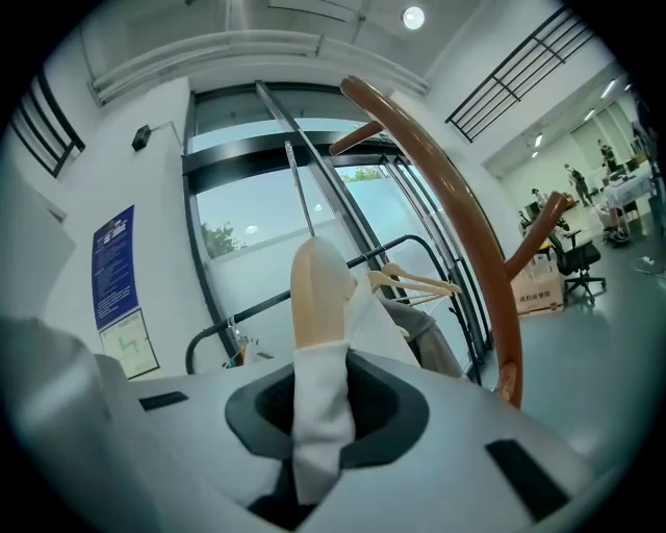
[INFO] deeper object, the spot at (375, 166) vs the spot at (329, 167): the spot at (375, 166)
[INFO] the spot at (291, 133) depth: 100 cm
[INFO] front-most of the spot at (304, 360), the spot at (391, 238): the spot at (304, 360)
[INFO] camera range to the spot at (388, 209): 122 cm
[INFO] the spot at (380, 374) range from camera: 7 cm
